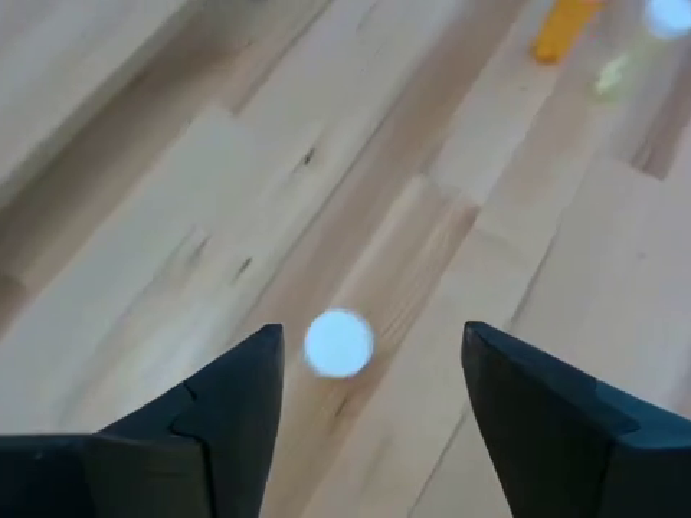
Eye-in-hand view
Would a stick that only spans the distance from the camera to the white cap at (340, 335) be long enough to touch the small orange medicine bottle at (560, 43) from the camera?
(A) no (B) yes

A

Does hugging the right side of the frame give more or less clearance from the small orange medicine bottle at (560, 43) than hugging the left side?
(A) less (B) more

A

If the camera were pointing due south, would the small orange medicine bottle at (560, 43) be west or east of the white cap at (340, 335)?
(A) west (B) east

A

